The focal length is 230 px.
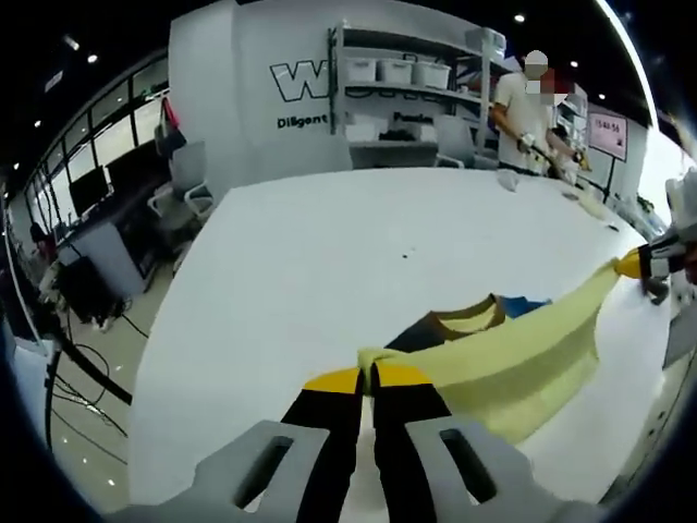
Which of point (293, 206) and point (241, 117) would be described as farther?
point (241, 117)

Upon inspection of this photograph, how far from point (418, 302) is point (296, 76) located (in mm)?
2513

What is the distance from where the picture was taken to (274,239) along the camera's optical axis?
1.595ft

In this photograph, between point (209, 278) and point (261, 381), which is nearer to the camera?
point (261, 381)

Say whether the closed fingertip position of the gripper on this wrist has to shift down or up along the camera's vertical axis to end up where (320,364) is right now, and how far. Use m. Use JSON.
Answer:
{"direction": "down", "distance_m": 0.074}

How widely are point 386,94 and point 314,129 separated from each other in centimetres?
91.2

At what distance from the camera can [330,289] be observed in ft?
1.187

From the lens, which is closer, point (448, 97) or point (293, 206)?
point (293, 206)

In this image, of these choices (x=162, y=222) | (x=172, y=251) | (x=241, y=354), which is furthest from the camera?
(x=172, y=251)

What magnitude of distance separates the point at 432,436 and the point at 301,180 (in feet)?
2.865

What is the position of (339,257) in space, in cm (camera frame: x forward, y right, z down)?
(42.8, -2.7, -0.8)

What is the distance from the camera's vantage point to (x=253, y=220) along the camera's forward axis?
0.569 meters

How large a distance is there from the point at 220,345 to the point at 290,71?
2547 mm

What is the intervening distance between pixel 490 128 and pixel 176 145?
3.601m

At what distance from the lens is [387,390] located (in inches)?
3.24

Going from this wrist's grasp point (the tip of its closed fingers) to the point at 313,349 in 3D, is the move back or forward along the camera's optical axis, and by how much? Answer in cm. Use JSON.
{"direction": "forward", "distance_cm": 15.2}

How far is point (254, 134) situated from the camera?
1.968 m

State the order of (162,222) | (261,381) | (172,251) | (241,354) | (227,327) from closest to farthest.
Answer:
(261,381) → (241,354) → (227,327) → (162,222) → (172,251)

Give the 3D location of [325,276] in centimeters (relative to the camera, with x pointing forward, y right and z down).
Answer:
(38.8, -4.9, 2.4)

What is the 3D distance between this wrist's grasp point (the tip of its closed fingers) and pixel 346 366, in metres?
0.152

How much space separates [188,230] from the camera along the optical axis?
1537mm

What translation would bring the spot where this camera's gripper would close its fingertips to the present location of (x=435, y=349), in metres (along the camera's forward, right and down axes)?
(0.005, 0.053, 0.004)

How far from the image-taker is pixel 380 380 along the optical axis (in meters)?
0.090

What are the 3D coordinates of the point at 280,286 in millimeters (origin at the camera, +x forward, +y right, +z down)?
(370, -122, 40)

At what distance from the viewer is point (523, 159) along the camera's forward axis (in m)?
1.012

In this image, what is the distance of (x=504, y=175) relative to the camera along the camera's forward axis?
827 millimetres

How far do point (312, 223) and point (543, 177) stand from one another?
5.229 ft
